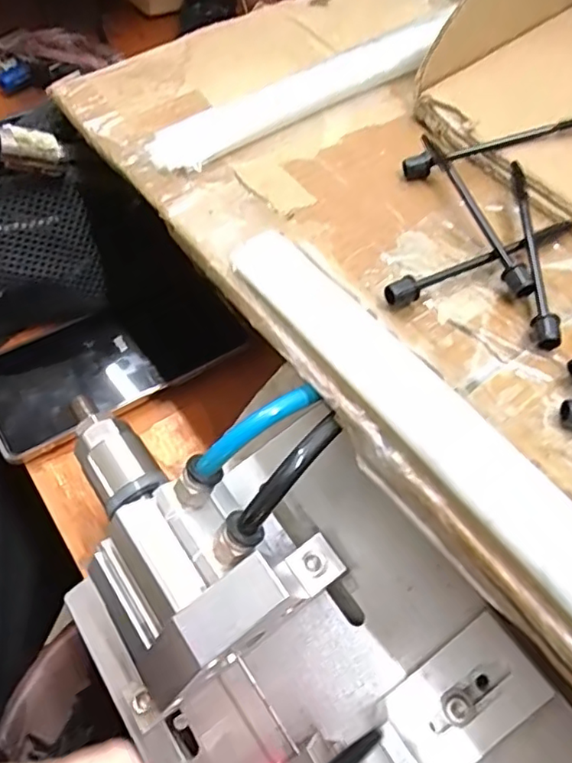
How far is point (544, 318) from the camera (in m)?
0.245
